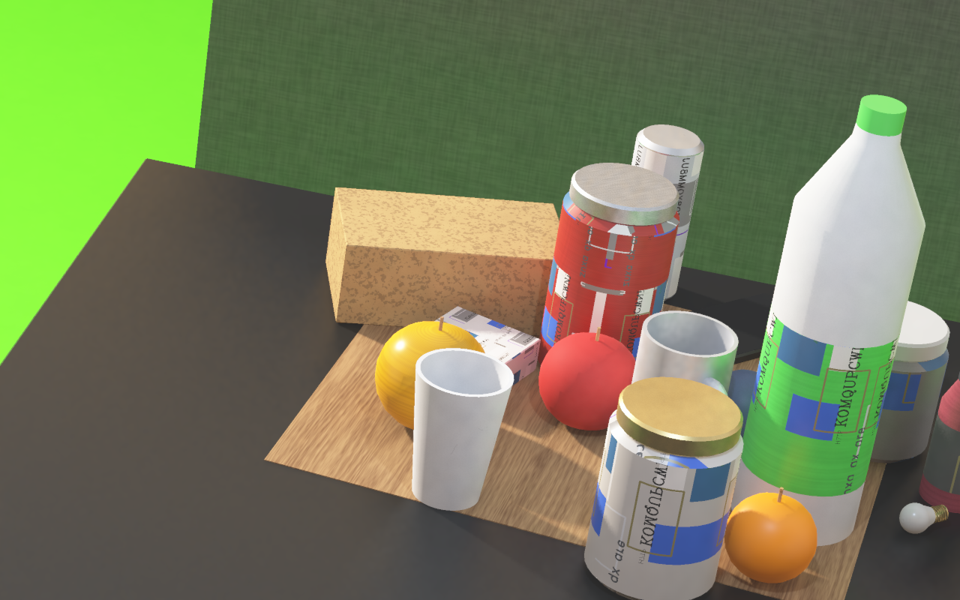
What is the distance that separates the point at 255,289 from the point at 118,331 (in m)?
0.134

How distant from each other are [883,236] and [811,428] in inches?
5.77

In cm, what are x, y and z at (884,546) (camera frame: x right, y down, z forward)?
(27.9, 17.0, 194.6)

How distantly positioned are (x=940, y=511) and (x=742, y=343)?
10.24 inches

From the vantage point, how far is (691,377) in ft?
6.312

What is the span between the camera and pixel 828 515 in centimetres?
192.2

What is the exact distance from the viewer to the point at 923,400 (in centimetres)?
202.8

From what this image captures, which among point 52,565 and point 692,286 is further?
point 692,286

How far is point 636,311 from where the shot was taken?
2050 mm

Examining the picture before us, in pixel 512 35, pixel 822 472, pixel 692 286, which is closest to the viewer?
pixel 822 472

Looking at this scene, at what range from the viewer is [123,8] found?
14.566ft

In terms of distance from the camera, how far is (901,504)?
2002 millimetres

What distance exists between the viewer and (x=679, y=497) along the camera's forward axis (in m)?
1.793

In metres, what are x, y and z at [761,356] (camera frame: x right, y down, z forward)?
(0.191, 0.038, 1.912)

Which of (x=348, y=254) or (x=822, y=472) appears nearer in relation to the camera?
(x=822, y=472)

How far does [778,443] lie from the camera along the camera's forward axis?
190.3cm

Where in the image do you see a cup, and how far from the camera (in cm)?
(456, 424), 186.6 cm

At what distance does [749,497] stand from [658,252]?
0.235 meters
